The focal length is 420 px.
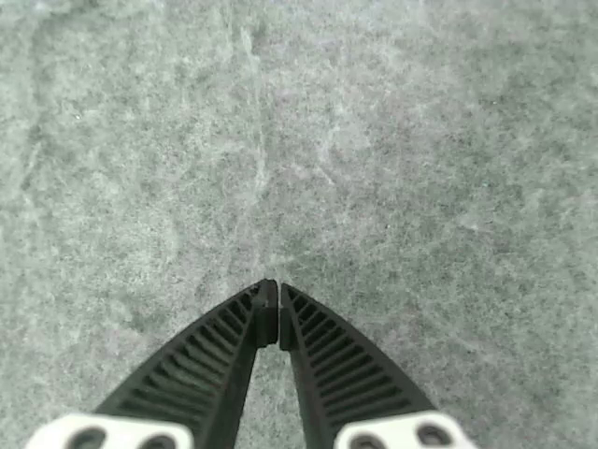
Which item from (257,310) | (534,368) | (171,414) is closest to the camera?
(171,414)

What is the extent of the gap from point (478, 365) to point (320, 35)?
0.12 metres

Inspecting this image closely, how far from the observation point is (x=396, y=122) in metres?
0.14

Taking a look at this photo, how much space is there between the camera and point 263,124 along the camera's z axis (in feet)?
0.47

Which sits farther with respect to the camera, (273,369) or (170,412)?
(273,369)

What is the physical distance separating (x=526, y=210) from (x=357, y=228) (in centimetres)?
5.5

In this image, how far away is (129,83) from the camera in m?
0.15

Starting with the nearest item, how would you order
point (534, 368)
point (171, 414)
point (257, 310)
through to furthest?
point (171, 414) < point (257, 310) < point (534, 368)

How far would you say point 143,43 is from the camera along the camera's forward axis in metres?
0.15

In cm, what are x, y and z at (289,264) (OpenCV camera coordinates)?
(-0.6, 1.3, 13.9)

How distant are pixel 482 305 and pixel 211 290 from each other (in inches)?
3.47

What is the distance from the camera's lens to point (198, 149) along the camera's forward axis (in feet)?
0.47

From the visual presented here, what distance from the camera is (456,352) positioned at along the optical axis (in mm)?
135

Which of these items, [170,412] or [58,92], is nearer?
[170,412]

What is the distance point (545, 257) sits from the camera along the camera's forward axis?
136 millimetres

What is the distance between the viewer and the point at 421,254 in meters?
0.14

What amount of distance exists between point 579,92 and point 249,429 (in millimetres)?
155

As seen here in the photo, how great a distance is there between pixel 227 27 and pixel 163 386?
4.72 inches

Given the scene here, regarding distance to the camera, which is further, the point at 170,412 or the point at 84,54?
the point at 84,54

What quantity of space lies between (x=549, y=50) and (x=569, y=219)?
0.189 feet

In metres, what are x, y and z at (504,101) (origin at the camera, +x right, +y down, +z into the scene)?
(0.066, -0.041, 0.142)

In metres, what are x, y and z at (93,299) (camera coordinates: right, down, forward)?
(-0.071, 0.025, 0.141)

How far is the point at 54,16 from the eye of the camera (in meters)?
0.15
